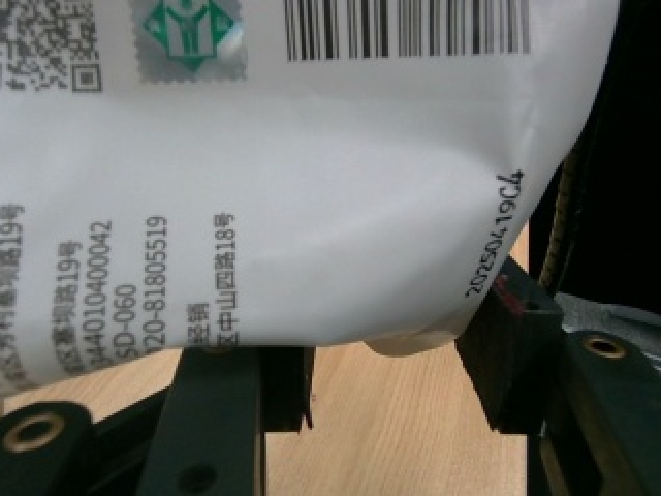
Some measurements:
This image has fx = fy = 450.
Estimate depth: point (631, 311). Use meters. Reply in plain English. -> The range from the camera to point (631, 311) is 1.269 m.
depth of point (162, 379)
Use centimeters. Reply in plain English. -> The estimated depth of point (162, 379) from the camera is 21.0 cm.
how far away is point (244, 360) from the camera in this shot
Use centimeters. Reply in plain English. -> Along the camera's viewing axis, point (244, 360) is 6.6 cm out.
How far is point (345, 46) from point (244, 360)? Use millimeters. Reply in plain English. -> Taking depth into account, point (345, 46) and point (244, 360) are 45 mm apart.
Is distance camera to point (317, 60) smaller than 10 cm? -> yes
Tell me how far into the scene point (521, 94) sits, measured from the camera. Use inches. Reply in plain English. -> Point (521, 94) has a depth from the camera of 2.2 in.
